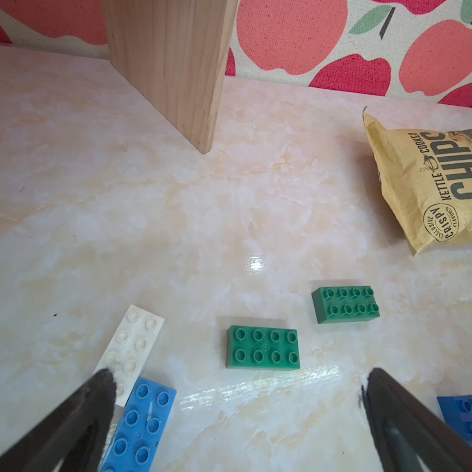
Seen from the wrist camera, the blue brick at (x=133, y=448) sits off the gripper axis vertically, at 11.8 cm down.
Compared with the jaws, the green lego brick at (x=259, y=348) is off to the right.
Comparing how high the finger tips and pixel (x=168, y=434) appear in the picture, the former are higher.
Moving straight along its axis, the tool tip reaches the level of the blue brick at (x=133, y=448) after 3.7 cm.
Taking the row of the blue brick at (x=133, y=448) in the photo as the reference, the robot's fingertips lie above it.
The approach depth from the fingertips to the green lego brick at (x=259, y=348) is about 10.2 cm.
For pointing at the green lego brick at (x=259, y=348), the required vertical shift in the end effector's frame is down.
